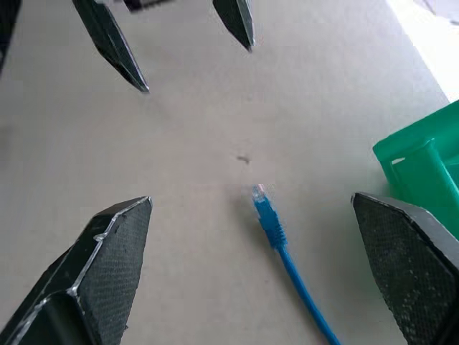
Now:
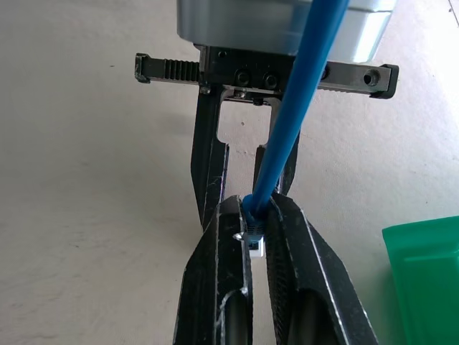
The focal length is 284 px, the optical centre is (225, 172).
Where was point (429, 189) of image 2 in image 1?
[401, 122]
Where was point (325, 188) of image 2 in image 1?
[320, 136]
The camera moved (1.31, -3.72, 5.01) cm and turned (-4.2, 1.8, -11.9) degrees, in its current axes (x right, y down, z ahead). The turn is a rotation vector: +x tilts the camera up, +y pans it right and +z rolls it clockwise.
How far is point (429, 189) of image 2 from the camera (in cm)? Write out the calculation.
Same point in image 1: (401, 122)
Lens distortion: small
With the camera's turn undone = (401, 122) rotated by (4.2, -1.8, 11.9) degrees = (399, 138)
Shift in y = 138 - 189 = -51 px
Pixels from centre = 138 - 172 = -34 px
Depth = (focal length * move down - pixels from centre * move ahead) / shift = (284 * (-3.72) - (-34) * 5.01) / (-51) = (-1056.48 - (-170.34)) / (-51) = -886.14 / (-51) = 17.4 cm
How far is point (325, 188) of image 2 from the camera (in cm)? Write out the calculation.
Same point in image 1: (320, 136)
Lens distortion: small
With the camera's turn undone = (320, 136) rotated by (4.2, -1.8, 11.9) degrees = (319, 135)
Shift in y = 135 - 188 = -53 px
Pixels from centre = 135 - 172 = -37 px
Depth = (focal length * move down - pixels from centre * move ahead) / shift = (284 * (-3.72) - (-37) * 5.01) / (-53) = (-1056.48 - (-185.37)) / (-53) = -871.11 / (-53) = 16.4 cm
